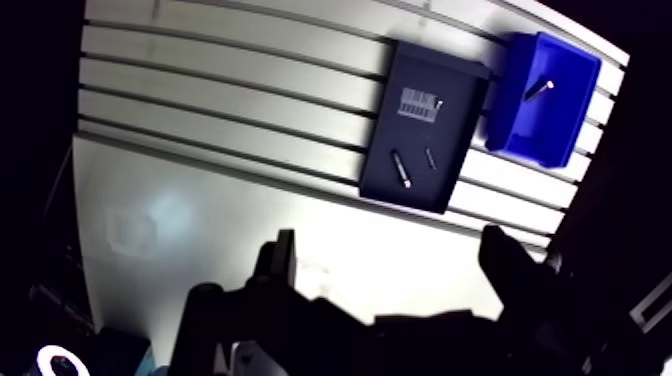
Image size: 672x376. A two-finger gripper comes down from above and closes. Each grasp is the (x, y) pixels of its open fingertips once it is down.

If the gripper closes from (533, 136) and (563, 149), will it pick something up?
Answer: No

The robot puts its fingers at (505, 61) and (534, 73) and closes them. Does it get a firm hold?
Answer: Yes

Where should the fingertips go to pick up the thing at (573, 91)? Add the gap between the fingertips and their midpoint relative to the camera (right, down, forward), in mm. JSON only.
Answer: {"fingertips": [[504, 51], [535, 81]], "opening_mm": 57, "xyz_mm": [241, -152, 402]}

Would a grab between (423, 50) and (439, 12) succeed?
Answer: No

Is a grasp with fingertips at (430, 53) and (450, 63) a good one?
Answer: No

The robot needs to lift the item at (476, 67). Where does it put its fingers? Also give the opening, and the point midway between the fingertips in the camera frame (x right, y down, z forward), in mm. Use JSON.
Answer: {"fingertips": [[440, 79], [455, 41]], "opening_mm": 54, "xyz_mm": [159, -165, 444]}

